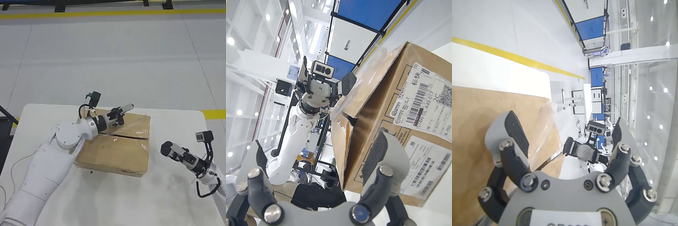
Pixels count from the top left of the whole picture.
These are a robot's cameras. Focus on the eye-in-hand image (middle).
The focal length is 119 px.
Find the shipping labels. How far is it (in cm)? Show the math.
Pixel: (435, 96)
Opposite edges: (421, 132), (447, 80)
Size in pixels = √((447 - 421)² + (132 - 80)²) = 58 px
Physical size ≈ 8.2 cm
Distance from the camera = focal length × physical size / size in pixels = 119 × 8.2 / 58 = 16.8 cm
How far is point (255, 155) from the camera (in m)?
0.091
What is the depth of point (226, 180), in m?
0.505
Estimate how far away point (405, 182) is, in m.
0.196
